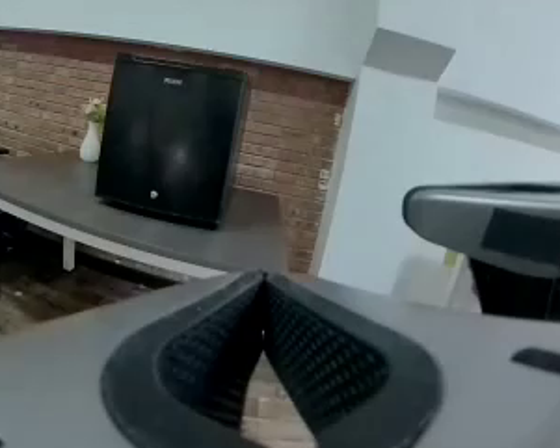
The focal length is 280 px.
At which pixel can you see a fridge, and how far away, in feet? (x=164, y=142), 2.5ft
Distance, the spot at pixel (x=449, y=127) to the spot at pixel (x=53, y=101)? 7.9ft
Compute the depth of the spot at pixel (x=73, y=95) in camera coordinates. 4.4ft
